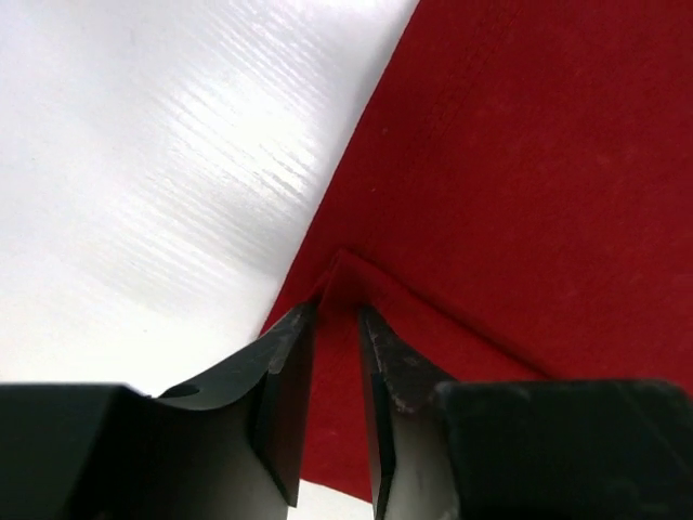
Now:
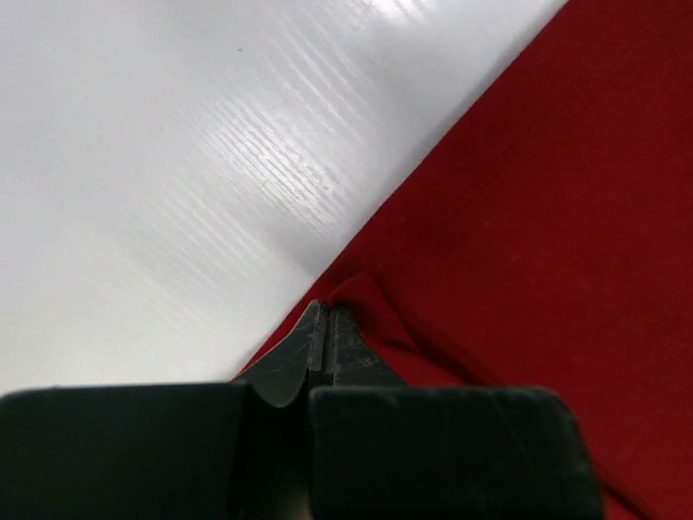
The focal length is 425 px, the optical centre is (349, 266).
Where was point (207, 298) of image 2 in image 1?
[157, 175]
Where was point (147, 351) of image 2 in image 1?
[102, 262]
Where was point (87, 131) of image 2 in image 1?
out of view
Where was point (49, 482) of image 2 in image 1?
on the gripper
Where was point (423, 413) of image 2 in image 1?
on the gripper
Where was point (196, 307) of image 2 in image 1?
[146, 189]
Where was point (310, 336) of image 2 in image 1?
on the gripper
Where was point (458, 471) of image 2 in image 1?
on the gripper
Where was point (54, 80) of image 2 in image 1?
out of view
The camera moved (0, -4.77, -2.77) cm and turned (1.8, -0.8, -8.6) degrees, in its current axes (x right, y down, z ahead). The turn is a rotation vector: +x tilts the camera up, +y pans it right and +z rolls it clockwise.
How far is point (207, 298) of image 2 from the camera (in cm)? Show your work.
Match in image 1: (157, 175)
Lens distortion: small
Corrected for the turn = (157, 175) rotated by (-1.8, 0.8, 8.6) degrees = (180, 163)
Shift in y = 163 - 298 = -135 px
Pixels from centre = 163 - 266 = -103 px
Depth = (focal length * move down - pixels from centre * move ahead) / shift = (425 * (-4.77) - (-103) * (-2.77)) / (-135) = (-2027.25 - 285.31) / (-135) = -2312.56 / (-135) = 17.1 cm
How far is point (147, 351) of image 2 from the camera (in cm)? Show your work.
Match in image 1: (102, 262)
Lens distortion: small
Corrected for the turn = (102, 262) rotated by (-1.8, 0.8, 8.6) degrees = (112, 239)
Shift in y = 239 - 351 = -112 px
Pixels from centre = 239 - 266 = -27 px
Depth = (focal length * move down - pixels from centre * move ahead) / shift = (425 * (-4.77) - (-27) * (-2.77)) / (-112) = (-2027.25 - 74.79) / (-112) = -2102.04 / (-112) = 18.8 cm
